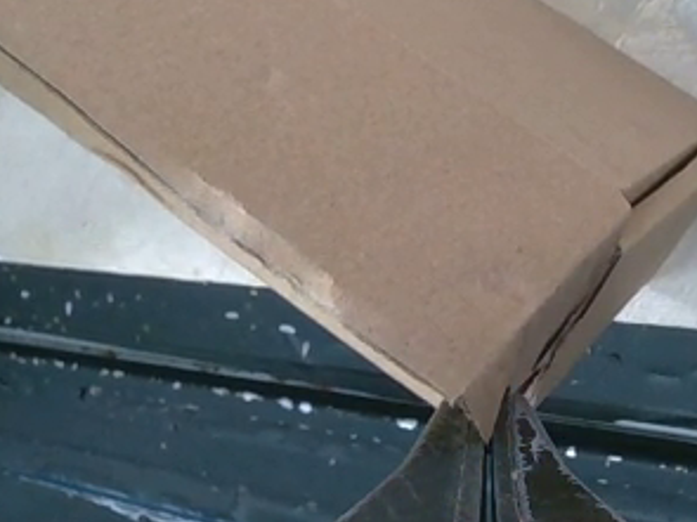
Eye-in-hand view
Query: What's the difference between how far the point at [646, 86] is and how far the point at [461, 459] is from the camera?
A) 16.4 cm
B) 9.4 cm
Result: B) 9.4 cm
Query: From this vantage point, how far off is the point at [598, 105]?
A) 59.4 cm
B) 32.3 cm
C) 109.1 cm
D) 17.6 cm
Result: D) 17.6 cm
Query: Which is closer to the camera if you compare the point at [154, 109] and the point at [315, 372]?
A) the point at [315, 372]
B) the point at [154, 109]
Result: B) the point at [154, 109]
Query: For this image, is the camera closer to the point at [478, 251] or not, when compared with the point at [535, 27]?
A) No
B) Yes
Result: B) Yes
